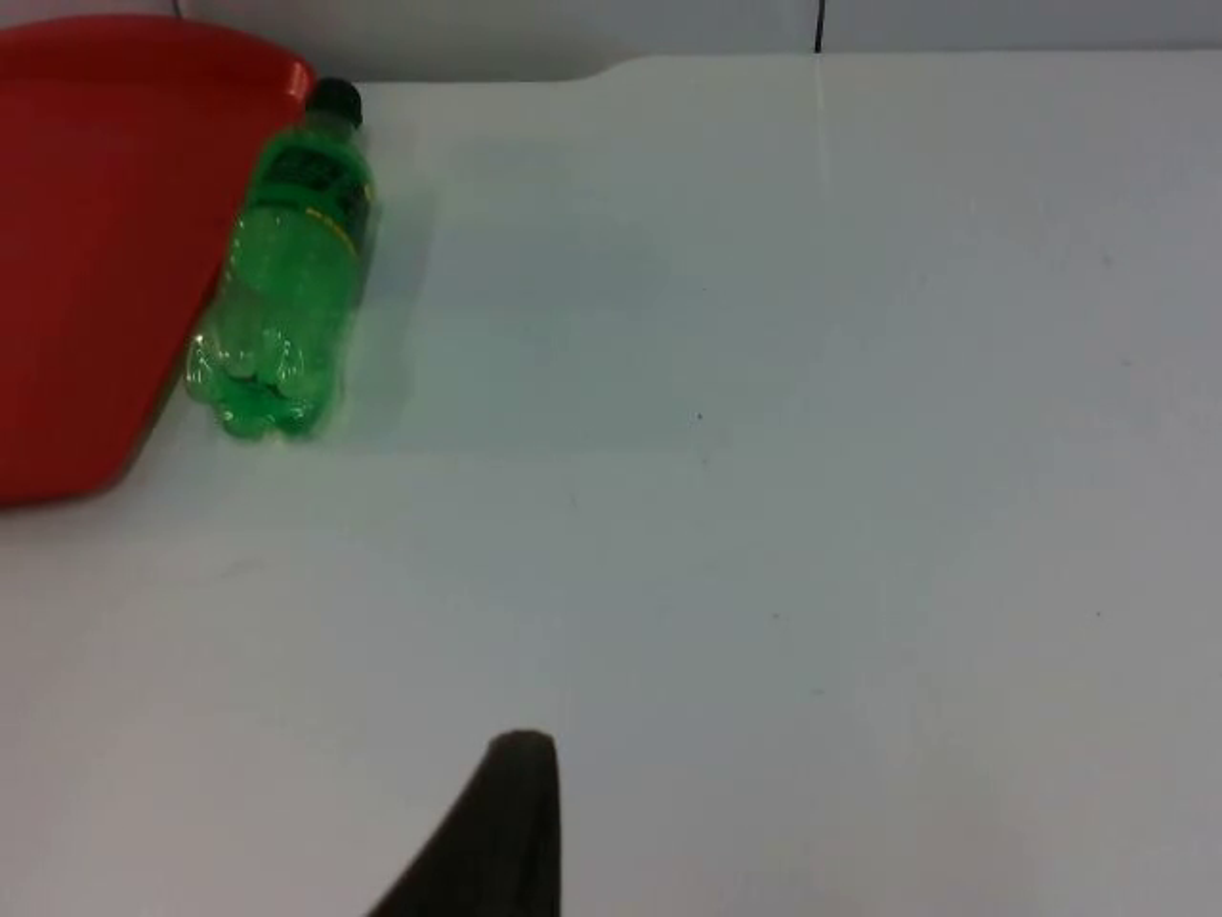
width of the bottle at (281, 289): 6 cm
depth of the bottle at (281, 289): 53 cm
